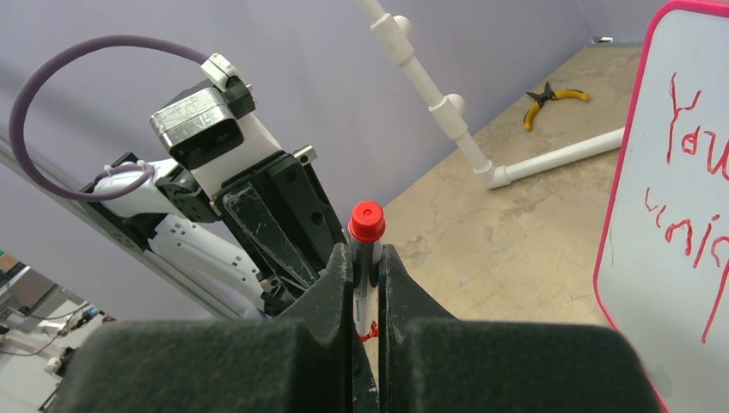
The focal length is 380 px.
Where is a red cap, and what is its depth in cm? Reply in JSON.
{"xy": [368, 214], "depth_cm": 11.1}
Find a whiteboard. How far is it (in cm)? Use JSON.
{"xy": [661, 267], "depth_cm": 27.4}
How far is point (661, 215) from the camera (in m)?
0.27
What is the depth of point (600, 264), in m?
0.37
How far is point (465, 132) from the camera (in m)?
0.59
